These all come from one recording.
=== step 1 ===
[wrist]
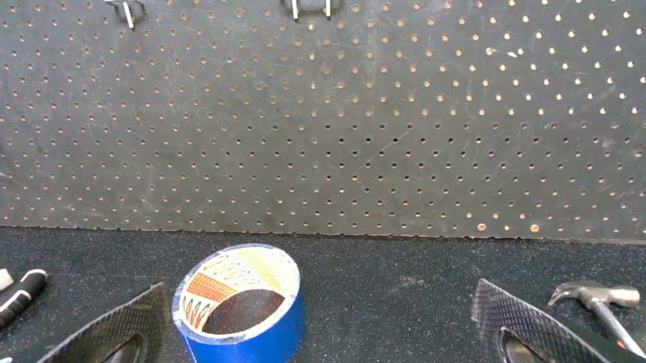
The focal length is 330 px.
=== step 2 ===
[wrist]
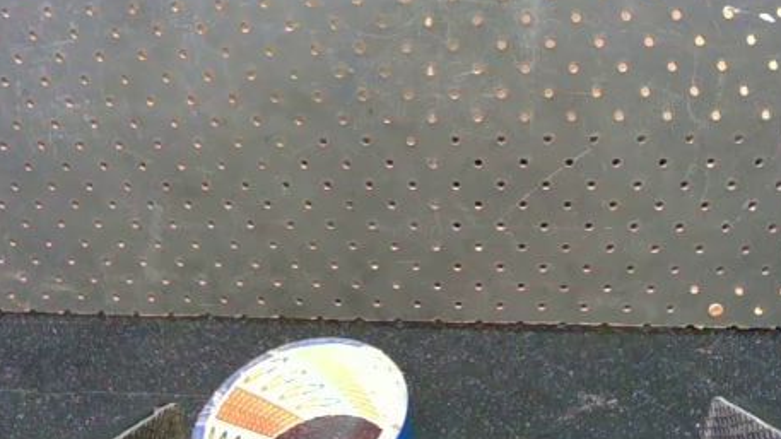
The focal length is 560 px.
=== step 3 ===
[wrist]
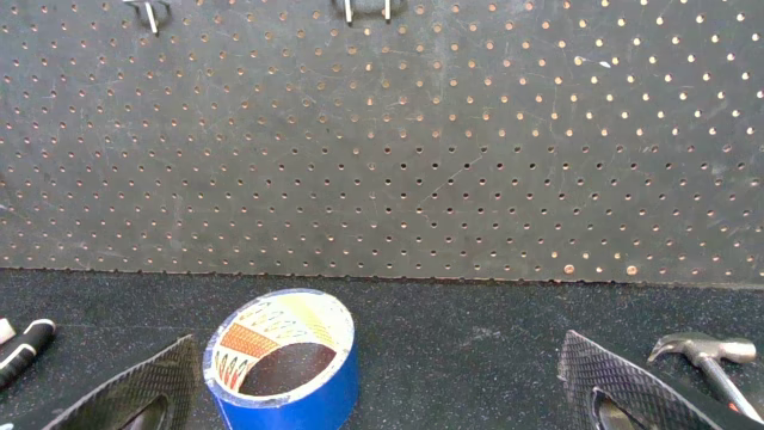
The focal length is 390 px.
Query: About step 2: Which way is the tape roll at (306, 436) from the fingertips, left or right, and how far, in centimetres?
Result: Centering the tool tip on the tape roll at (306, 436) calls for a sideways translation of 7.4 cm to the left.
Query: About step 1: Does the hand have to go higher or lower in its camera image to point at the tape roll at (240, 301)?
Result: In the gripper's camera frame, the direction toward the tape roll at (240, 301) is down.
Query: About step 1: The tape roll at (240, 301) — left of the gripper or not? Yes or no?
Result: yes
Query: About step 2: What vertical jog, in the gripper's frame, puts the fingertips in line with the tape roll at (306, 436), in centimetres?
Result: The up/down move of the end effector in its own frame that lines it up with the tape roll at (306, 436) is 15.4 cm down.
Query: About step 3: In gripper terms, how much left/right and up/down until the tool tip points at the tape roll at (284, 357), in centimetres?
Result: To line the gripper up with the tape roll at (284, 357), it should move 7.3 cm to the left and 15.4 cm down.
